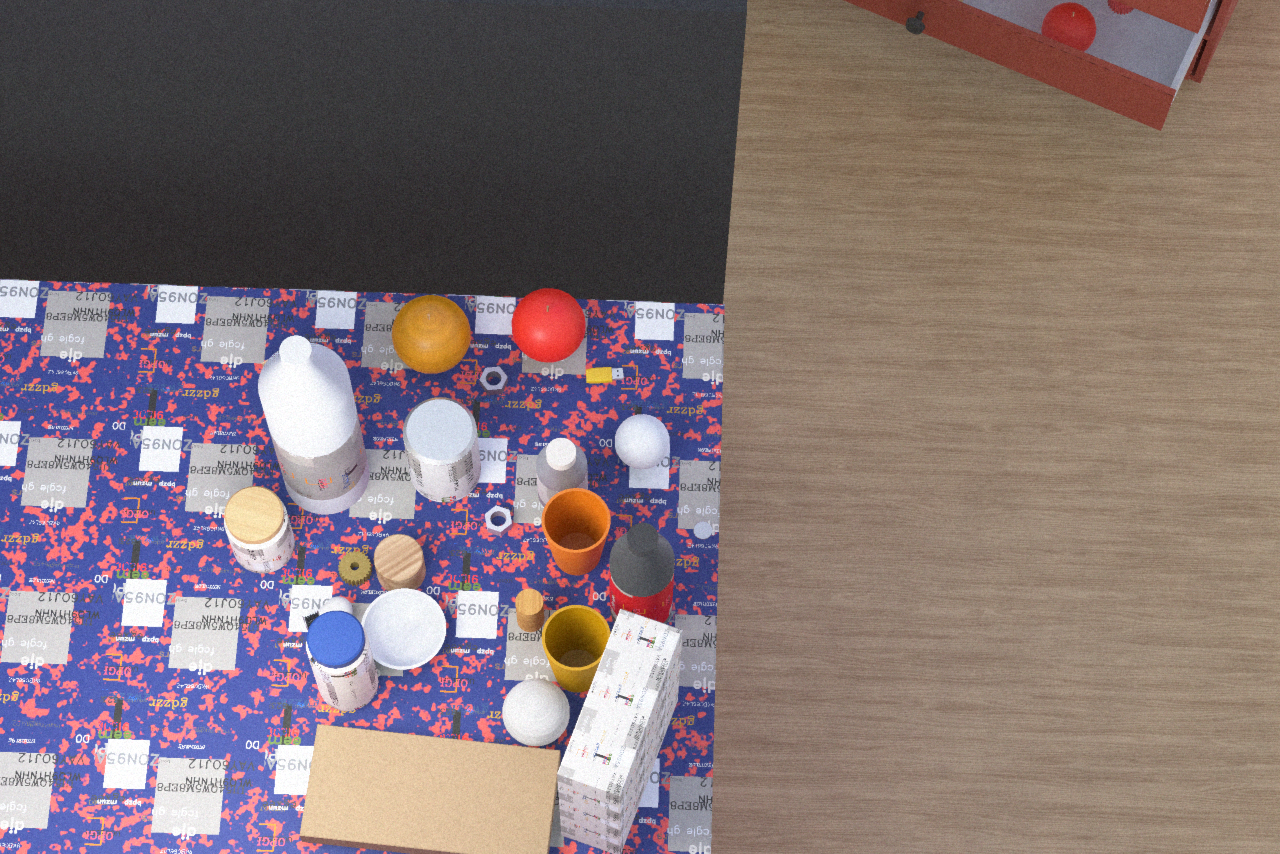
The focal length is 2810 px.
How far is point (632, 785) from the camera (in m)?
2.633
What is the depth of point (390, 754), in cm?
276.6
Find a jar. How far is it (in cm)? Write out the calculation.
Position in the image: (342, 660)
Opposite edges: (312, 668), (371, 653)
Span in the image = √((371 - 312)² + (668 - 653)²) = 61 px
True span ≈ 5.8 cm
Distance from the camera = focal length × true span / span in the image = 2810 × 5.8 / 61 = 267.2 cm
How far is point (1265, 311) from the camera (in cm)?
387.6
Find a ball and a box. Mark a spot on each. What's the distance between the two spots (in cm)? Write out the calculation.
Ball: pixel (536, 712), depth ≈ 274.2 cm
Box: pixel (428, 794), depth ≈ 275.0 cm
Gap in the image plane ≈ 13.3 cm
Depth gap = 275.0 - 274.2 = 0.8 cm
Straight-line distance = √(gap in the image plane² + depth gap²) = √(13.3² + 0.8²) = 13.3 cm
